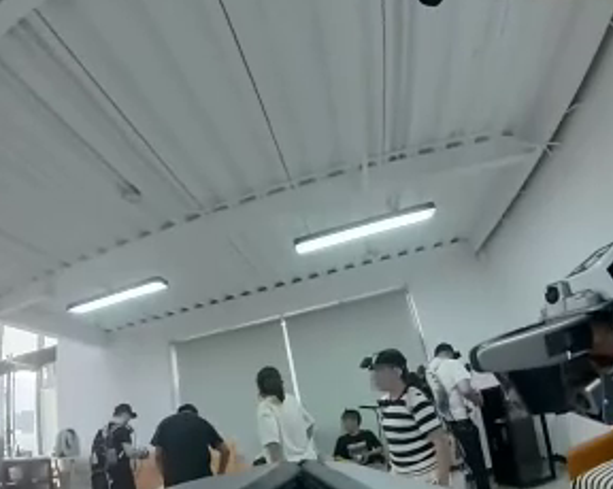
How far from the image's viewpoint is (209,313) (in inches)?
171.54

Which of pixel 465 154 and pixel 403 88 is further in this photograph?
pixel 465 154

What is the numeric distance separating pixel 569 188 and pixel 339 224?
2.096 meters

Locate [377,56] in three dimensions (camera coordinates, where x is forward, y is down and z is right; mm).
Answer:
(1699, -1066, 401)

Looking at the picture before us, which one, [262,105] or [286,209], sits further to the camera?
[286,209]

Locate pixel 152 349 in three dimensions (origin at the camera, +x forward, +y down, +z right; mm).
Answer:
(4189, 1499, -2259)

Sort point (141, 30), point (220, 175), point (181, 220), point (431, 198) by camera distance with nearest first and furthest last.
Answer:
point (141, 30), point (220, 175), point (181, 220), point (431, 198)

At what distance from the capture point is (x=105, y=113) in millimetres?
1582

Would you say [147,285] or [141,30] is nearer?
[141,30]

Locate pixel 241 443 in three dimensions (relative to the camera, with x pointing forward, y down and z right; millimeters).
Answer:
(3745, 2678, -871)

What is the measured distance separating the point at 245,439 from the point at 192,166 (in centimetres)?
355.8

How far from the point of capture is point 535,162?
2417mm

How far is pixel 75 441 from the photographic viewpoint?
11.244ft

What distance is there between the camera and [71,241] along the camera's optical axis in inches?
95.54

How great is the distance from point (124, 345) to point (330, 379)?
3139 mm

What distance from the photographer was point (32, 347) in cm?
397.9

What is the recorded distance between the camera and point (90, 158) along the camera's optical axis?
1796 millimetres

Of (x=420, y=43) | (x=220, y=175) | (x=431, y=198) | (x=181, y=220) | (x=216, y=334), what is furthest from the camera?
(x=216, y=334)

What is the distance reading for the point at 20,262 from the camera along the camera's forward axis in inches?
95.75

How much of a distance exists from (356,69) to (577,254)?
2336 mm

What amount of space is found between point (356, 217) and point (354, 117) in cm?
126.4

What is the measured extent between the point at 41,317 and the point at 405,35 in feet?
15.498

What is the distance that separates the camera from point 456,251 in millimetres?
4202
